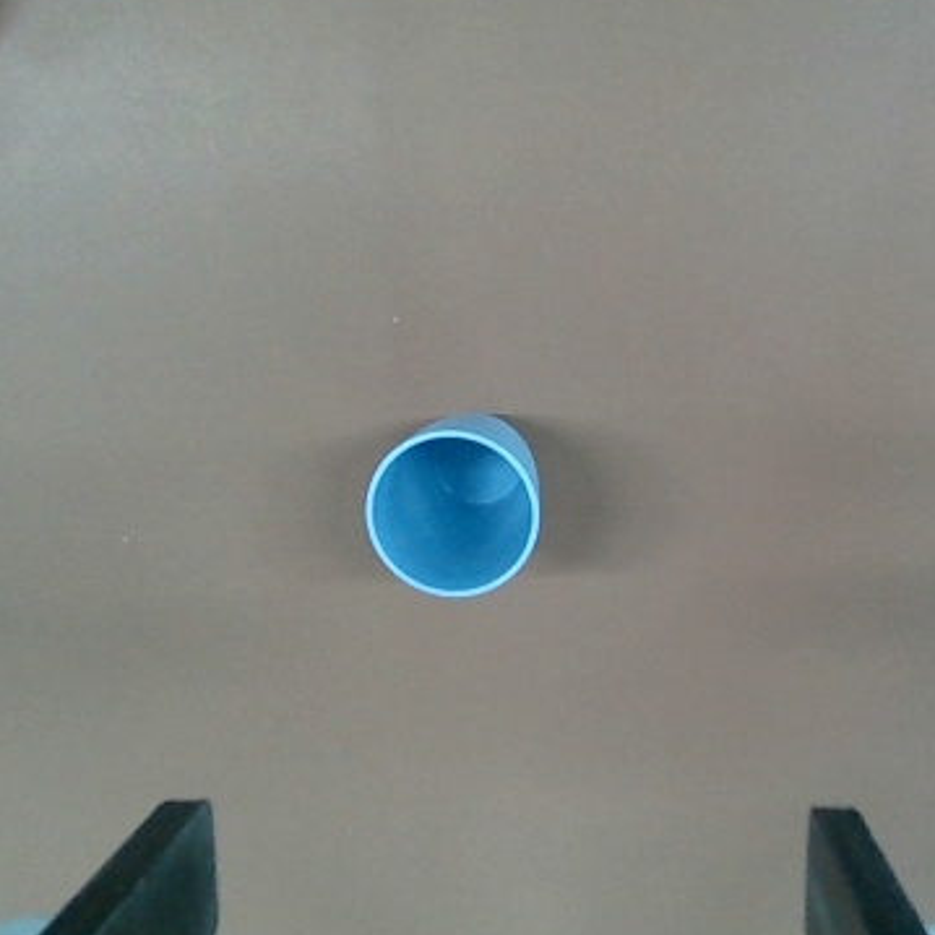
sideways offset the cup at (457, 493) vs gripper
5.7cm to the left.
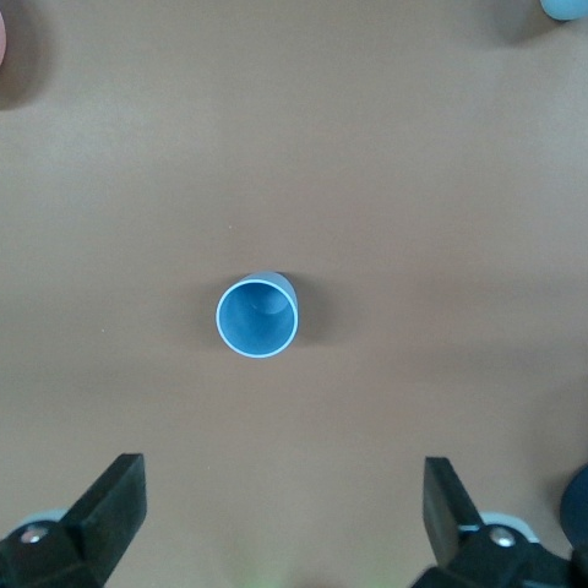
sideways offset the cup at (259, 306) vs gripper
5.7cm to the left.
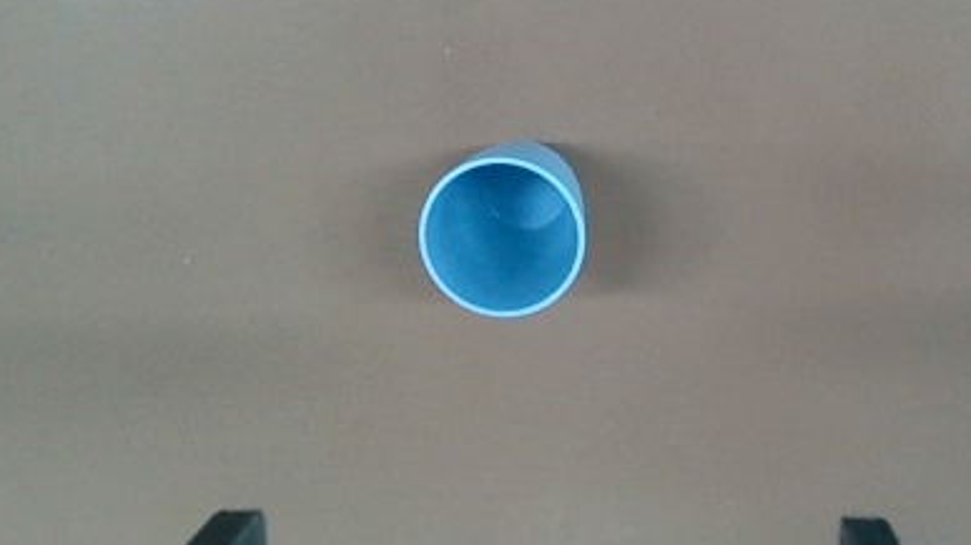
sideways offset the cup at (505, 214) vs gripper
5.5cm to the left.
